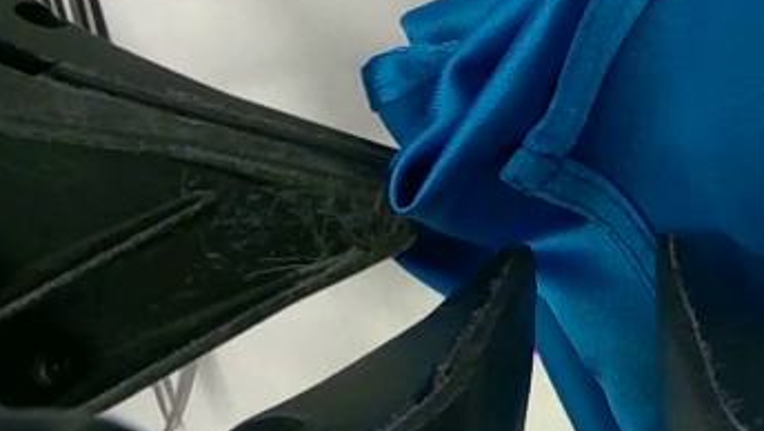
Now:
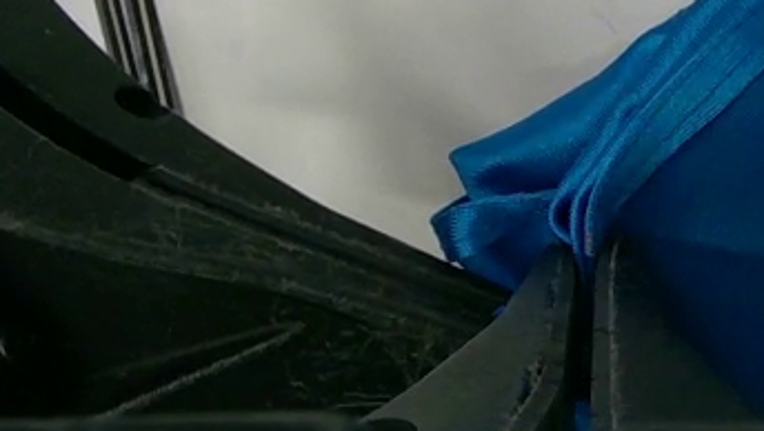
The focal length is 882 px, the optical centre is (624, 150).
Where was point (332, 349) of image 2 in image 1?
moved
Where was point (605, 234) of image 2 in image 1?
moved
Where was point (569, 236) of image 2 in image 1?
moved
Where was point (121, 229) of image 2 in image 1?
moved
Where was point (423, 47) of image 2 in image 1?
[368, 24]
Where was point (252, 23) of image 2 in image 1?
[199, 21]
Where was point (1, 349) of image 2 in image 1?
moved
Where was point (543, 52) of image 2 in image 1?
hidden
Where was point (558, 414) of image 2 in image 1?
on the gripper
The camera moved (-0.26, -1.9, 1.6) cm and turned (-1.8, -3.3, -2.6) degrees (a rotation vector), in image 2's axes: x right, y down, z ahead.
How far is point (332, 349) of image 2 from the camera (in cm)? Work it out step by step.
Same point in image 1: it moved, so can't triangulate
Depth ≈ 13.9 cm
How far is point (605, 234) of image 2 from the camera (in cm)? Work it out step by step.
Same point in image 1: it moved, so can't triangulate
Depth ≈ 13.8 cm
